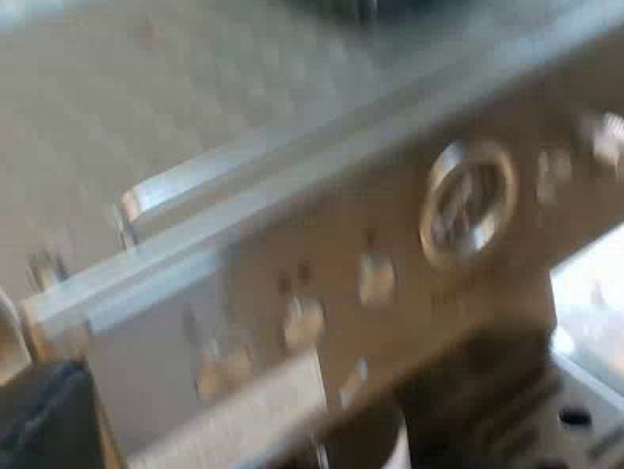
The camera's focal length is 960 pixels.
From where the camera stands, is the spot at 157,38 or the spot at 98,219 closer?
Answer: the spot at 98,219
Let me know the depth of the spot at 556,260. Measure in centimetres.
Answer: about 38.1cm
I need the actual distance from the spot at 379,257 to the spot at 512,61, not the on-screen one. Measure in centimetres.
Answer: about 8.2cm
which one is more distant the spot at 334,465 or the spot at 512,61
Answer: the spot at 334,465
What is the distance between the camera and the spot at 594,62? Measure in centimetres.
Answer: about 34.0cm
